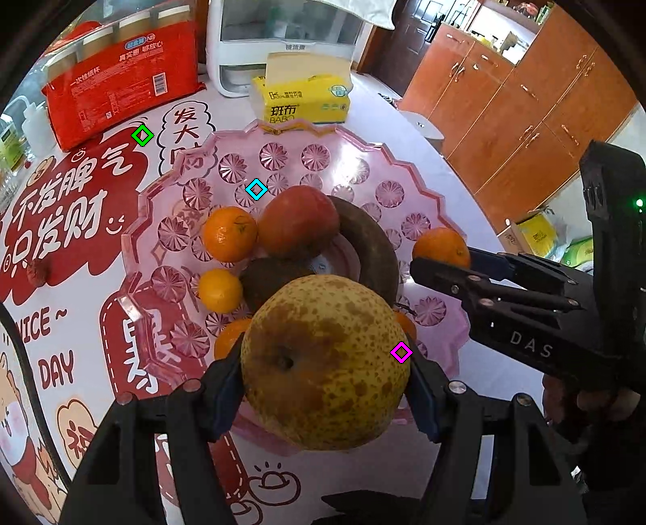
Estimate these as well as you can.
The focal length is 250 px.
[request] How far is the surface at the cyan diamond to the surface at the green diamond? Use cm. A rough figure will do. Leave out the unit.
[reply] 25
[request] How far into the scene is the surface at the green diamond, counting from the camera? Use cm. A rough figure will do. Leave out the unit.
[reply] 26
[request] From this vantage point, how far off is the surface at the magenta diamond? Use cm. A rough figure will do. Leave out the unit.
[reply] 8
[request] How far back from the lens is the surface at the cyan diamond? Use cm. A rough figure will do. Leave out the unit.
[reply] 22
